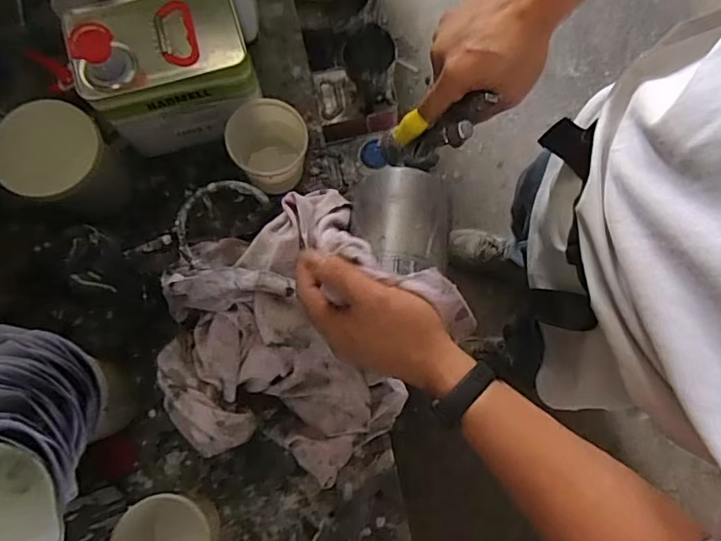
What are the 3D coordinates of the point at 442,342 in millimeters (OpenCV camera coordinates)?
(57, 50, 364)

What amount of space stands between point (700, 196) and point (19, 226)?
0.738m

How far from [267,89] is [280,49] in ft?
0.235

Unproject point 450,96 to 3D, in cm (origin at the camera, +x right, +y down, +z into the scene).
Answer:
(7.5, -14.5, 43.4)

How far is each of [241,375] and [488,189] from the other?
1.021 m

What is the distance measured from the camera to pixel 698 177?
0.273 meters

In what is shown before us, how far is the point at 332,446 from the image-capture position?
58.0 cm

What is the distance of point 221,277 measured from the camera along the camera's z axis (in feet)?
1.476

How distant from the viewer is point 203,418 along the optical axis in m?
0.490

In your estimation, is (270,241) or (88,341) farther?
(88,341)

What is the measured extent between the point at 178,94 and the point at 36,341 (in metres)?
0.286

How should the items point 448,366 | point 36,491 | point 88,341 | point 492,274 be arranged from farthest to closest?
point 492,274 → point 88,341 → point 36,491 → point 448,366

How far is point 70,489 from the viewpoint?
448 millimetres

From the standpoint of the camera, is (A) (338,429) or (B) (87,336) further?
(B) (87,336)

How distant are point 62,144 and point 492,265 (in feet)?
3.103

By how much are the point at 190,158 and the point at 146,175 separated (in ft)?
0.197

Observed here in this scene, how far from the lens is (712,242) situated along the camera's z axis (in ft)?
0.833

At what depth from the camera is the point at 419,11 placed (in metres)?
1.494

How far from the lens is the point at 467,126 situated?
435mm

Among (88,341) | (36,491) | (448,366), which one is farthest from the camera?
(88,341)

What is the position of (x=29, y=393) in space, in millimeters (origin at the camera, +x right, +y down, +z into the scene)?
(-285, 106, 470)

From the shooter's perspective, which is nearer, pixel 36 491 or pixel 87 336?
pixel 36 491

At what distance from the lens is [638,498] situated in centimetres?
32.7
